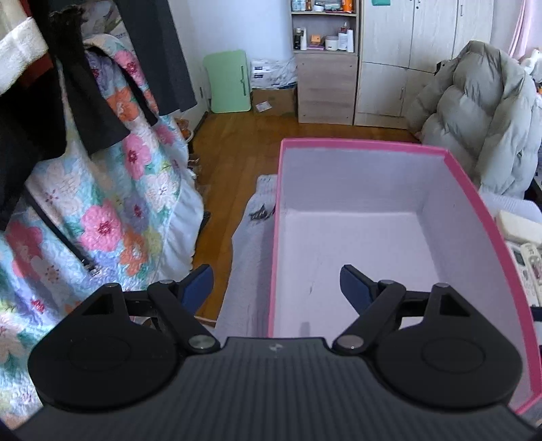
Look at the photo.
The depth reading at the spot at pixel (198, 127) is 1981 mm.
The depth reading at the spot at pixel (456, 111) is 758 mm.
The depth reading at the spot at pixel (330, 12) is 1347 mm.
